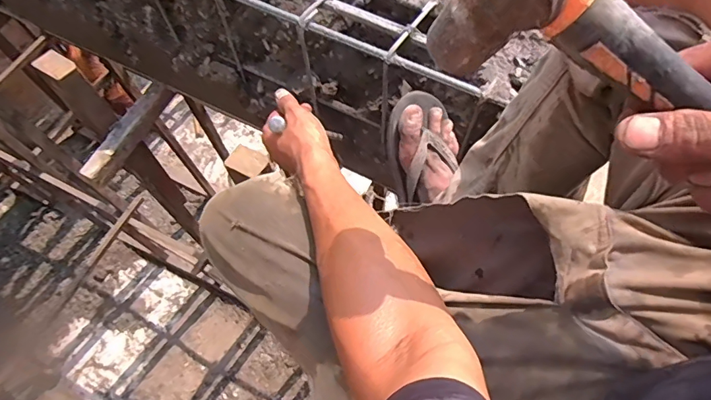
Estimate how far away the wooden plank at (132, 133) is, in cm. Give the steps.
Edge pixels: (164, 85), (91, 180)
Actual span ≈ 28.4 cm
Span in the image = √((164 - 91)² + (180 - 85)²) = 120 px
Focal length ≈ 460 px
Distance from the camera = focal length · actual span / span in the image = 460 · 28.4 / 120 = 108.9 cm
